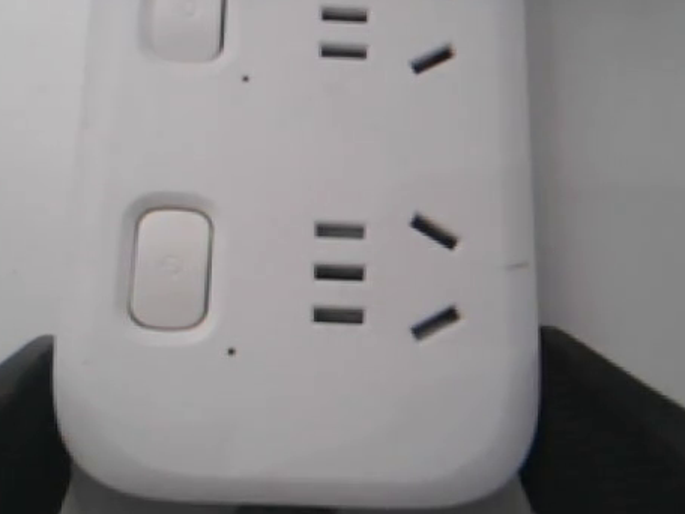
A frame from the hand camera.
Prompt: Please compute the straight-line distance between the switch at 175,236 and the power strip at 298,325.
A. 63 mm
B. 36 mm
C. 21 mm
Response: C

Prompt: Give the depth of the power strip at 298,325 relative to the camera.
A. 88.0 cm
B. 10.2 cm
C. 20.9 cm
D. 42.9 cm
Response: B

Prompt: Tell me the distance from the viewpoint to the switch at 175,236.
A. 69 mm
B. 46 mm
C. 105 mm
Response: C

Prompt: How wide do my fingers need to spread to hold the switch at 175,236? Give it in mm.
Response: 11 mm

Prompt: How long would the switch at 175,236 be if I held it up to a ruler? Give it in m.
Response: 0.017 m

